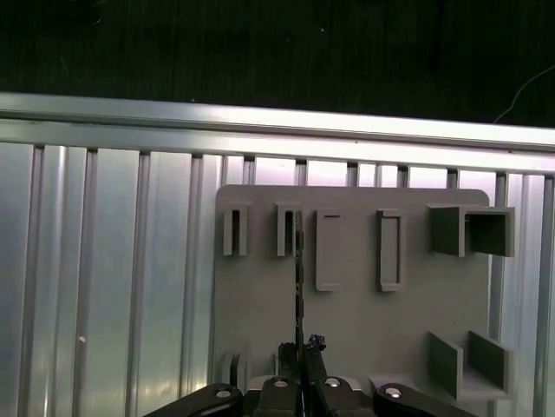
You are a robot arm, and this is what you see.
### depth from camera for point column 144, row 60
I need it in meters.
1.053 m

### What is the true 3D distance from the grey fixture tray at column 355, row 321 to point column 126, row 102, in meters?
0.238 m

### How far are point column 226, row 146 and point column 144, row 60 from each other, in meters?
0.971 m

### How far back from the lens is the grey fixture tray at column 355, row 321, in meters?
0.257 m

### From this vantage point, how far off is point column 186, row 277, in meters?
0.259 m

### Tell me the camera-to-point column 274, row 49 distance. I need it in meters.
1.071 m

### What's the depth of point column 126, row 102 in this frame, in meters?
0.257 m

